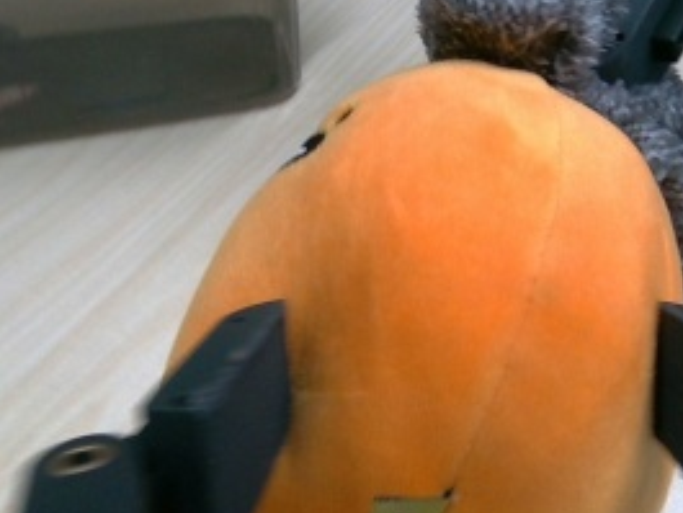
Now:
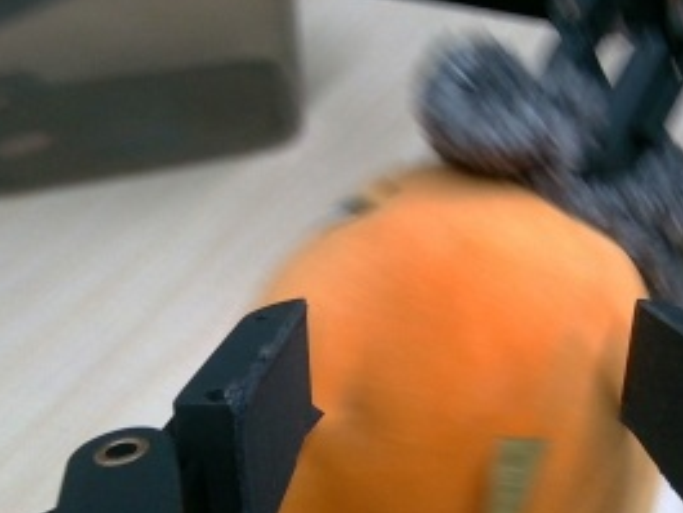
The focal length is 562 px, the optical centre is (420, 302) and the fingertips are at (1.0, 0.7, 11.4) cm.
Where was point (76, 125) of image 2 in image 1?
[59, 77]
